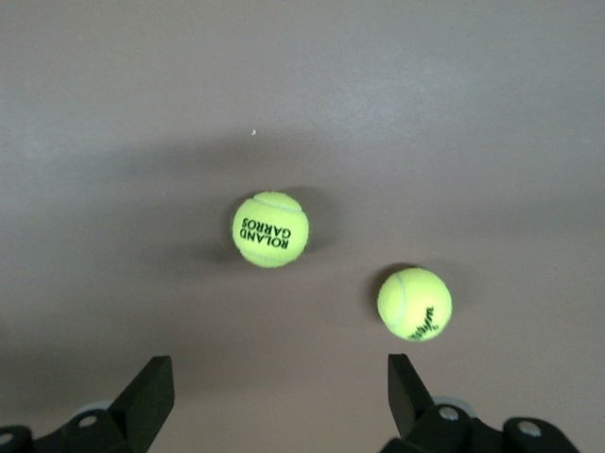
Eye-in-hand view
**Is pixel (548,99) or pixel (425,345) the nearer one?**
pixel (548,99)

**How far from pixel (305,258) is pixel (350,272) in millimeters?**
49 mm

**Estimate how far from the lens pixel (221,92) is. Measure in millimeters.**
335 mm

